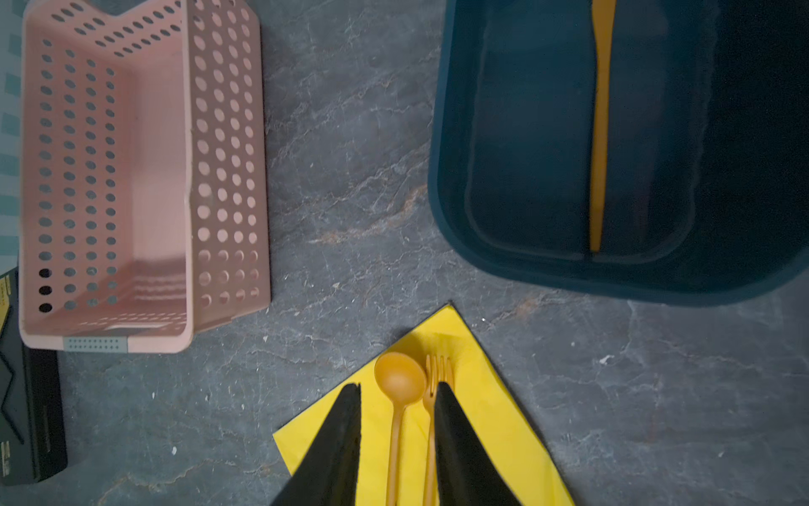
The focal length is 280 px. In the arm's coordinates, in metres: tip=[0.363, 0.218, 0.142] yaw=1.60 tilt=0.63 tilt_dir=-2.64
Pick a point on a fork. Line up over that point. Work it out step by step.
Fork: at (439, 366)
Going straight down, the gripper lands at: (447, 328)
Error right in the picture: about -0.005 m
Error up in the picture: about -0.026 m
Picture right, in the arm's axes = (cos(yaw), sin(yaw)) = (cos(1.60), sin(1.60)) = (-0.029, 1.000)
Picture up, in the arm's axes = (-sin(yaw), cos(yaw)) = (-1.000, -0.029)
Move = error right * picture right + error up * picture up = -0.005 * (-0.029, 1.000) + (-0.026) * (-1.000, -0.029) = (0.026, -0.004) m
Goal = tip + move = (0.363, 0.218) + (0.026, -0.004) = (0.389, 0.214) m
Length of the move = sqrt(0.026^2 + (-0.004)^2) = 0.026 m
Lined up to begin with (within 0.02 m)? 0.026 >= 0.02, so no
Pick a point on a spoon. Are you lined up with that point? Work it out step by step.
Spoon: at (400, 375)
Going straight down, the gripper lands at: (447, 328)
Error right in the picture: about -0.033 m
Error up in the picture: about -0.031 m
Picture right, in the arm's axes = (cos(yaw), sin(yaw)) = (cos(1.60), sin(1.60)) = (-0.029, 1.000)
Picture up, in the arm's axes = (-sin(yaw), cos(yaw)) = (-1.000, -0.029)
Move = error right * picture right + error up * picture up = -0.033 * (-0.029, 1.000) + (-0.031) * (-1.000, -0.029) = (0.032, -0.032) m
Goal = tip + move = (0.363, 0.218) + (0.032, -0.032) = (0.395, 0.186) m
Length of the move = sqrt(0.032^2 + (-0.032)^2) = 0.045 m
Lined up (within 0.02 m)? 0.045 >= 0.02, so no
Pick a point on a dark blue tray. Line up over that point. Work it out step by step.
Dark blue tray: at (706, 213)
Going straight down, the gripper lands at: (447, 328)
Error right in the picture: about 0.151 m
Error up in the picture: about 0.071 m
Picture right, in the arm's axes = (cos(yaw), sin(yaw)) = (cos(1.60), sin(1.60)) = (-0.029, 1.000)
Picture up, in the arm's axes = (-sin(yaw), cos(yaw)) = (-1.000, -0.029)
Move = error right * picture right + error up * picture up = 0.151 * (-0.029, 1.000) + 0.071 * (-1.000, -0.029) = (-0.075, 0.149) m
Goal = tip + move = (0.363, 0.218) + (-0.075, 0.149) = (0.288, 0.367) m
Length of the move = sqrt((-0.075)^2 + 0.149^2) = 0.167 m
Lined up to begin with (within 0.02 m)? 0.167 >= 0.02, so no
